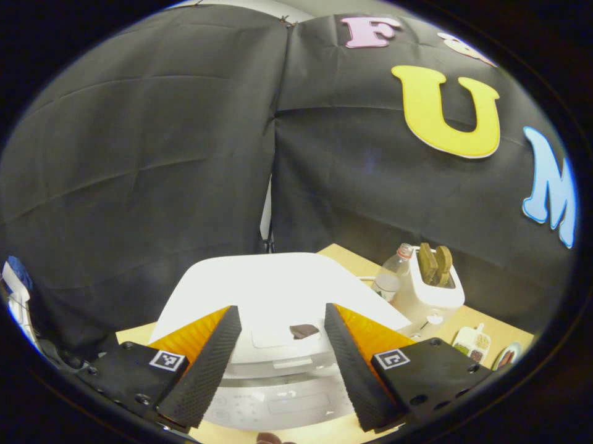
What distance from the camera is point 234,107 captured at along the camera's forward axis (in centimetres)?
46.3

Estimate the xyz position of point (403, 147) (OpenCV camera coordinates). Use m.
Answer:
(0.260, -0.204, 0.392)

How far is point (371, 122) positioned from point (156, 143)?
56.3cm

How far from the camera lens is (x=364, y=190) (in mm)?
502

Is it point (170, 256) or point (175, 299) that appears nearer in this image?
point (175, 299)

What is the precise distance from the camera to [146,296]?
0.493m

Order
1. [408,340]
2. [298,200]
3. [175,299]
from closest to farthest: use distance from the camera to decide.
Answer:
[408,340]
[175,299]
[298,200]

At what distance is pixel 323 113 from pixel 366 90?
158 mm

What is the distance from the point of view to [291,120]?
0.576 meters

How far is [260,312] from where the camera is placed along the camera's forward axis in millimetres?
159

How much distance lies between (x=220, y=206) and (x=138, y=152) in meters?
0.317

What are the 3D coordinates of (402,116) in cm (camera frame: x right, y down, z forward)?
(26.1, -28.7, 36.1)

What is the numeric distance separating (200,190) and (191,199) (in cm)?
4.0

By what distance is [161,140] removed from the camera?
1.276 feet

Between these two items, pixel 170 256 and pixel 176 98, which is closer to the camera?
pixel 176 98

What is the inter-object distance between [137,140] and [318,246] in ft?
2.224

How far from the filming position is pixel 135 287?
45.8 centimetres

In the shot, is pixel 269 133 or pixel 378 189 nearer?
pixel 378 189

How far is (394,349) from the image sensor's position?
0.233ft

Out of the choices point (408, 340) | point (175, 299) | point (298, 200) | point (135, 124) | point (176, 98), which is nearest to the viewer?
point (408, 340)

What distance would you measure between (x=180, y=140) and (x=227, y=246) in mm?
414

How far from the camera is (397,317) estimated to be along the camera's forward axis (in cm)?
14.8

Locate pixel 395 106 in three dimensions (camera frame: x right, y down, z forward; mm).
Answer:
(250, -320, 361)
